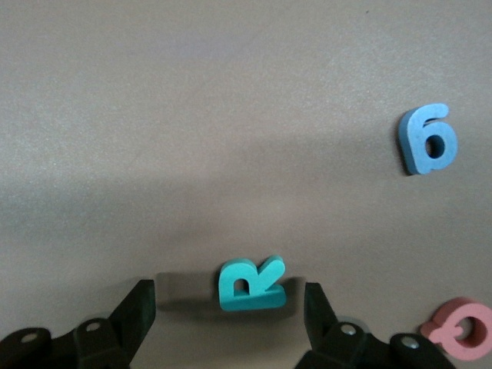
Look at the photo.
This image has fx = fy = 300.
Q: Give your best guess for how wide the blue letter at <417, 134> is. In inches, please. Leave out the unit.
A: 1.0
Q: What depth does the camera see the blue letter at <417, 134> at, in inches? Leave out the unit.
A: 5.7
